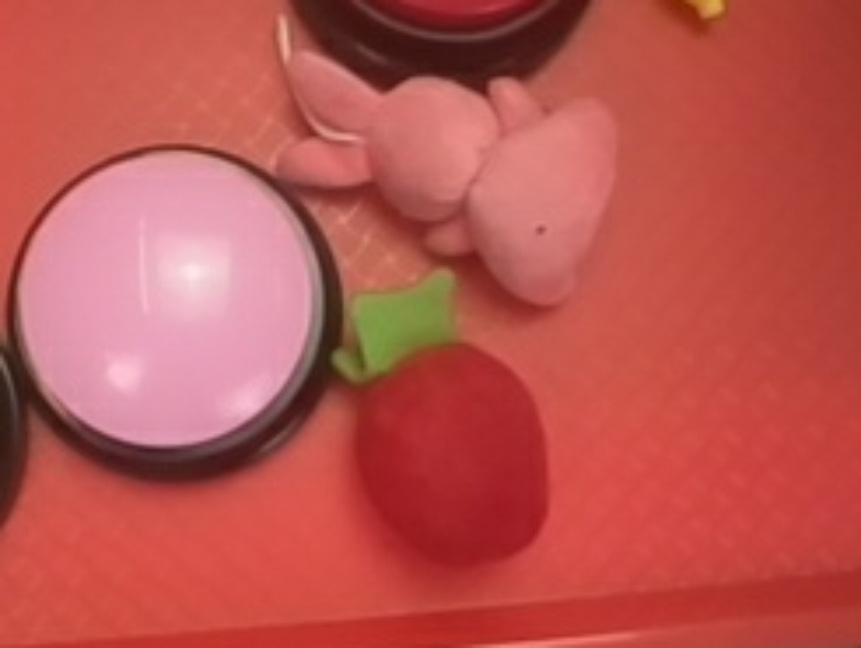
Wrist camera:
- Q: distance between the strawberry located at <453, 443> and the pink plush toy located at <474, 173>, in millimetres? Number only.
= 67
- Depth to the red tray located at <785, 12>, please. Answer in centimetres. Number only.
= 32
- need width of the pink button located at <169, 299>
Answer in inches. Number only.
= 3
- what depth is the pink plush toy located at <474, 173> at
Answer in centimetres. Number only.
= 29
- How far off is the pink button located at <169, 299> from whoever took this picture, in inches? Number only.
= 11
